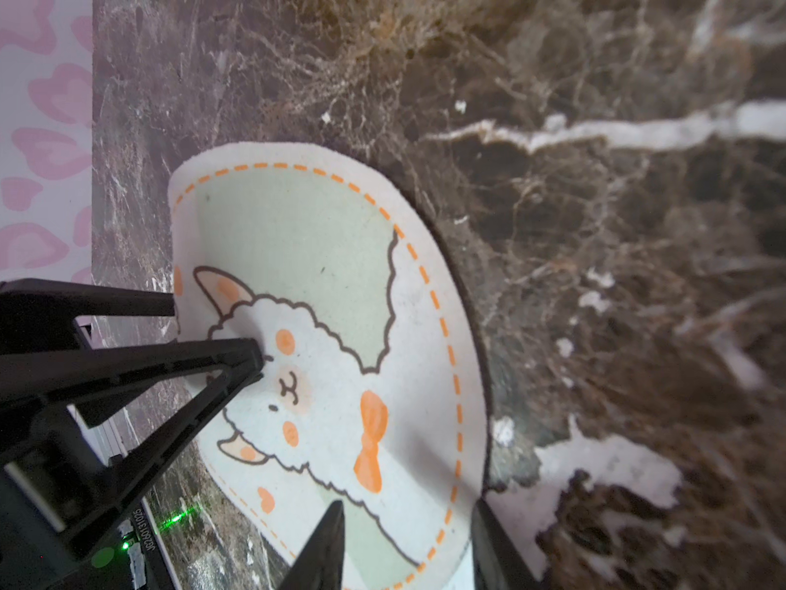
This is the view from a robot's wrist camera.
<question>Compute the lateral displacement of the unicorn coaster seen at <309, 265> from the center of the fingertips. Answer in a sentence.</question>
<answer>The lateral shift required before the jaws line up with the unicorn coaster seen at <309, 265> is 3.9 centimetres left.</answer>
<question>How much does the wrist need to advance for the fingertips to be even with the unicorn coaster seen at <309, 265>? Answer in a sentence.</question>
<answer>The fingertips would draw level with the unicorn coaster seen at <309, 265> after a forward move of 5.9 centimetres.</answer>
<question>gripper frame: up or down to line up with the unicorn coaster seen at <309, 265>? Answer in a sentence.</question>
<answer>In the gripper frame, pointing straight at the unicorn coaster seen at <309, 265> requires the gripper to move up.</answer>
